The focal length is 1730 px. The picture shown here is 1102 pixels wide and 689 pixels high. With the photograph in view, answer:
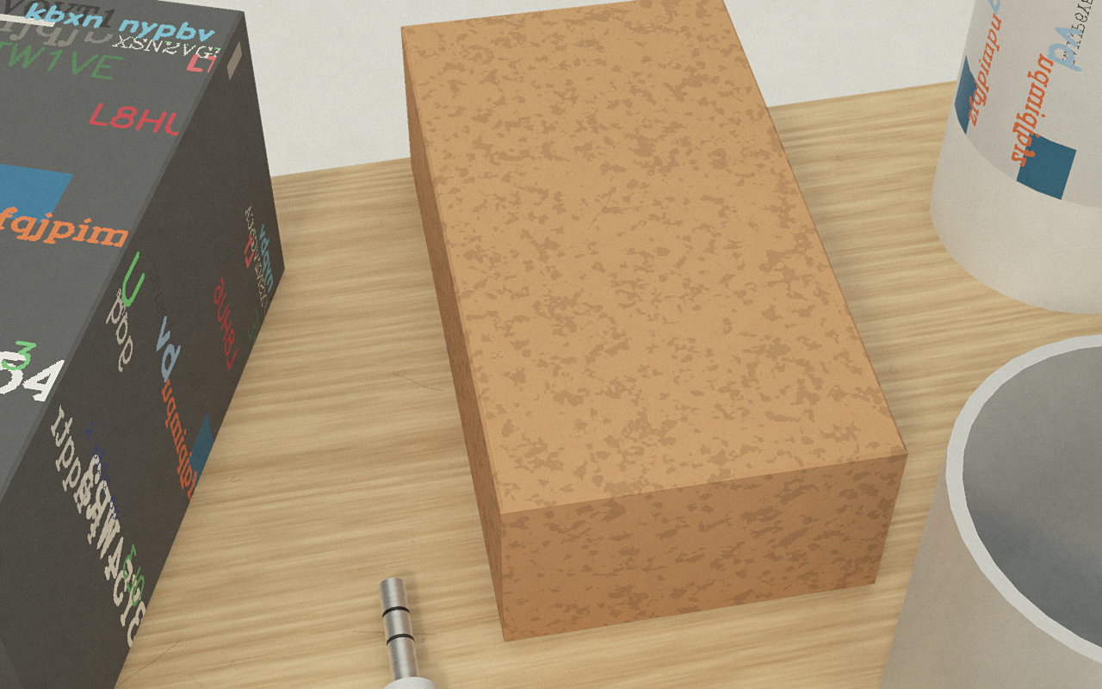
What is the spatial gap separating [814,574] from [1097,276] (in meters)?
0.13

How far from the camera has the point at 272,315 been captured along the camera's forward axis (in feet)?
1.56

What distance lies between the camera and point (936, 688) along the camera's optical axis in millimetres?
333

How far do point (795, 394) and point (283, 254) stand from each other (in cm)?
17.0

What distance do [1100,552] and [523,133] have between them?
17.5 centimetres

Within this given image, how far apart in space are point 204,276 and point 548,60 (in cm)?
11.3

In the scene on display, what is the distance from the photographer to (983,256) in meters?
0.48

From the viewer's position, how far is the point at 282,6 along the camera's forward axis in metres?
1.74

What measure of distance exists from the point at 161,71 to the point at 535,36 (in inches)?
4.45

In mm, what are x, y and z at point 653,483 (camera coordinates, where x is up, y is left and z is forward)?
(-30, -22, 372)

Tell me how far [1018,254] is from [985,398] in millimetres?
153

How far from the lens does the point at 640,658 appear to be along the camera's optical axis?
404 millimetres

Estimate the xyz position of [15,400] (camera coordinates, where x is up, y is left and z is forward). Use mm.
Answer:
(-11, 104, 337)

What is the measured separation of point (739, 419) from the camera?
384 mm

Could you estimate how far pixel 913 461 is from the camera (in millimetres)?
443

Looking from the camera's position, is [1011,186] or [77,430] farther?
[1011,186]

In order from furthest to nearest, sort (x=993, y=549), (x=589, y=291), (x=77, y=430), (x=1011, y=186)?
(x=1011, y=186), (x=589, y=291), (x=993, y=549), (x=77, y=430)

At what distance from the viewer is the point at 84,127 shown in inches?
15.34

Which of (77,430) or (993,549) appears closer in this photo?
(77,430)

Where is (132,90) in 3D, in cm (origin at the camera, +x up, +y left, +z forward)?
(5.8, 9.6, 39.8)

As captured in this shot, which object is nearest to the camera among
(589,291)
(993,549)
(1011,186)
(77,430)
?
(77,430)

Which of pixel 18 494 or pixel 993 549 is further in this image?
pixel 993 549

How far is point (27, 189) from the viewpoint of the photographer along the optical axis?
376 mm
